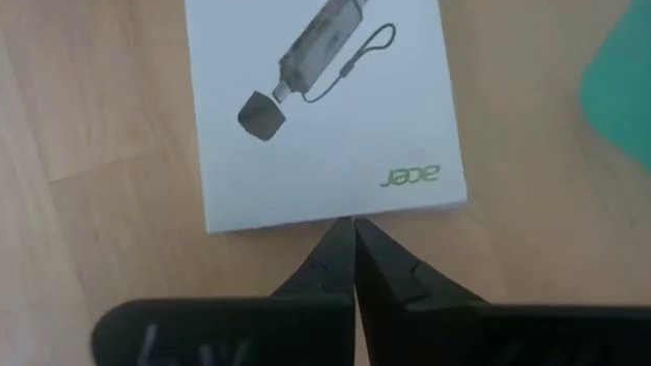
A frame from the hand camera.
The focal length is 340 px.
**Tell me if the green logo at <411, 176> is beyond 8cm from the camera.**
Yes

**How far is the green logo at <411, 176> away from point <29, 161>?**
Around 13.1cm

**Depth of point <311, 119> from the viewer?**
Around 10.6cm

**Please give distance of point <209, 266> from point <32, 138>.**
Around 7.7cm

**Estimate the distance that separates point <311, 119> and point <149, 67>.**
Around 6.5cm

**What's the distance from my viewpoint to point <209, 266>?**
Around 11.7cm

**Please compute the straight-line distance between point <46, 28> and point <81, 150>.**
Around 4.7cm

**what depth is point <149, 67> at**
Around 12.1cm

